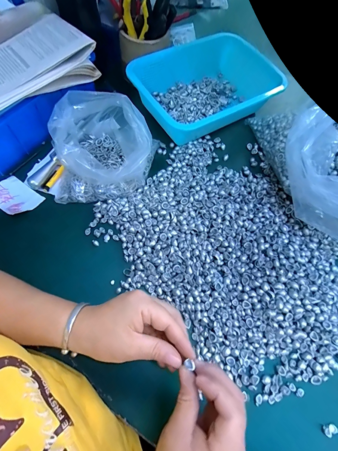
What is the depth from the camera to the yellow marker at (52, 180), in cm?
39.3
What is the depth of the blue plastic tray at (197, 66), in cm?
46.6
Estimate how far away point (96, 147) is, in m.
0.338
